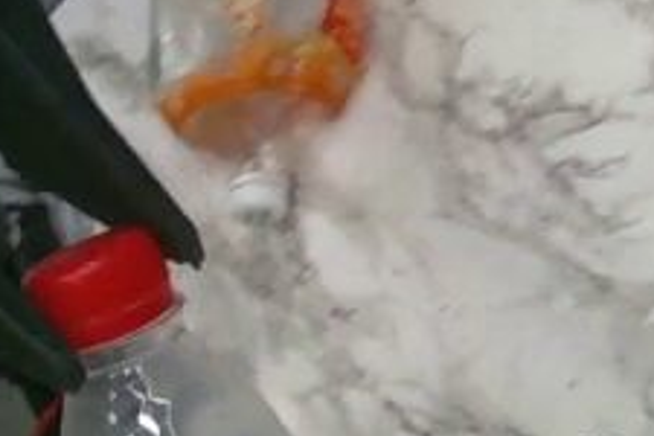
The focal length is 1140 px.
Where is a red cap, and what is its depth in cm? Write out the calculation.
Location: (103, 286)
Edges: (49, 315), (163, 258)
Size in the image = sqrt((163 - 49)**2 + (315 - 258)**2) = 127 px
Real size ~ 2.8 cm
Depth = focal length * real size / size in the image = 1140 * 2.8 / 127 = 25.1 cm
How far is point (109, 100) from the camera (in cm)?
71.4
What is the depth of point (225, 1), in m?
0.613
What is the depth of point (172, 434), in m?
0.253
